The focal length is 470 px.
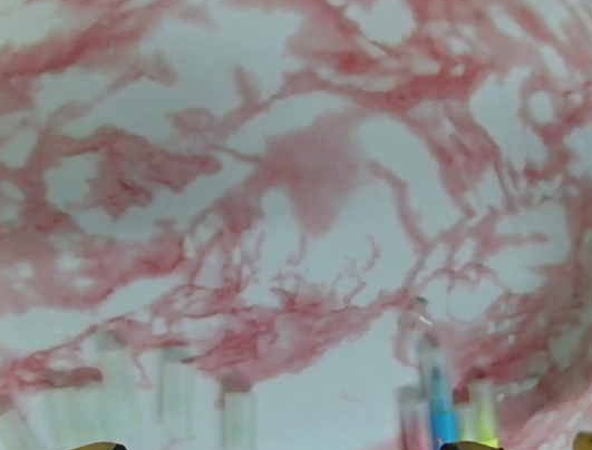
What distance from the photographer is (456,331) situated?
10.09 inches

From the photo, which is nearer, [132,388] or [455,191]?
[132,388]

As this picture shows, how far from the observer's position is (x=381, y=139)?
0.26 m

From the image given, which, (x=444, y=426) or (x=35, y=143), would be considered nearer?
(x=35, y=143)

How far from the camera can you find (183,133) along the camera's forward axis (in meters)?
0.23

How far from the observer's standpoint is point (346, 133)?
25.6 centimetres

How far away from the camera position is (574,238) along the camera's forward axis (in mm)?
297

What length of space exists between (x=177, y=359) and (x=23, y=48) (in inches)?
7.36

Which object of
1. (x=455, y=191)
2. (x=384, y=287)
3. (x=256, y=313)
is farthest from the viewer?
(x=455, y=191)

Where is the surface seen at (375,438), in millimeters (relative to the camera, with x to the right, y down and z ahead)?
(43, 114, 233)

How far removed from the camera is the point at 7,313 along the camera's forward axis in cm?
19.2

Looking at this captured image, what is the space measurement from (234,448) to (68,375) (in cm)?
8.8

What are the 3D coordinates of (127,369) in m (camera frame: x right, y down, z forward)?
(-0.079, 0.067, 0.205)

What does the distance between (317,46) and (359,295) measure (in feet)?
0.47

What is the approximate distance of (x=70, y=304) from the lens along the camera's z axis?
0.20 m

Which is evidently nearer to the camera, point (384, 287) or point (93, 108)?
point (93, 108)

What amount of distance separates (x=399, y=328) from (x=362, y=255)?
44mm

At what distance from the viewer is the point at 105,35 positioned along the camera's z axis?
227 millimetres

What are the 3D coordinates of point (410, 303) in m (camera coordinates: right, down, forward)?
(0.063, 0.042, 0.251)

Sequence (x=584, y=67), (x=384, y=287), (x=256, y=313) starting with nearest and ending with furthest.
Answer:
(x=256, y=313), (x=384, y=287), (x=584, y=67)

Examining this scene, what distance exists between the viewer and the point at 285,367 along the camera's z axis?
0.23 meters

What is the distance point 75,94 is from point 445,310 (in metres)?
0.23

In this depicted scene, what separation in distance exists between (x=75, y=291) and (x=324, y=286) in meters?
0.12
